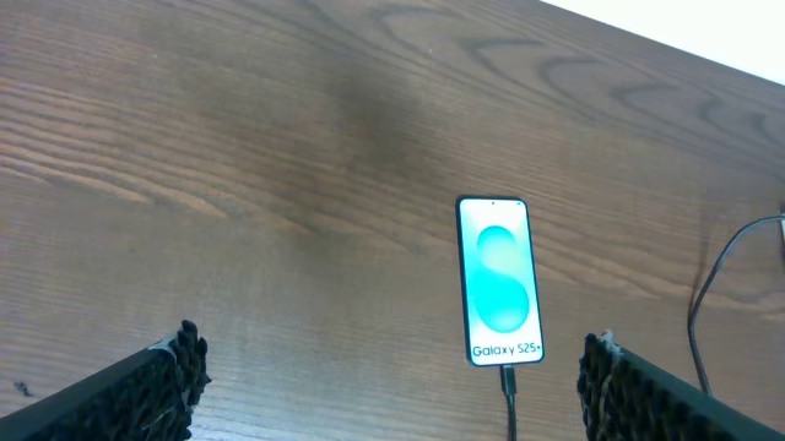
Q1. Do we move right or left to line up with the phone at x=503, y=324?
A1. right

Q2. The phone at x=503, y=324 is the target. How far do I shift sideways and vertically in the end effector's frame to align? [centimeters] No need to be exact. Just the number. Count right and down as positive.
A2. (10, 18)

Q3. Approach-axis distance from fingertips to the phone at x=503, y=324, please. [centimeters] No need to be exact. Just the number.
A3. 22

